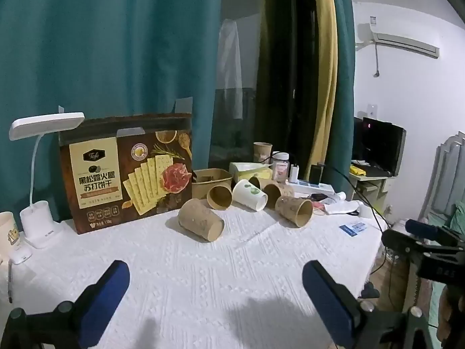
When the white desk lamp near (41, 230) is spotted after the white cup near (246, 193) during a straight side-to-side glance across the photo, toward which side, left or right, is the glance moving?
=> left
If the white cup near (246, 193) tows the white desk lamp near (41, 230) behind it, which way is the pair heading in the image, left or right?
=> right
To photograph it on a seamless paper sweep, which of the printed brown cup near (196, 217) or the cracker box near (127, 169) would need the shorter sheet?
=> the printed brown cup
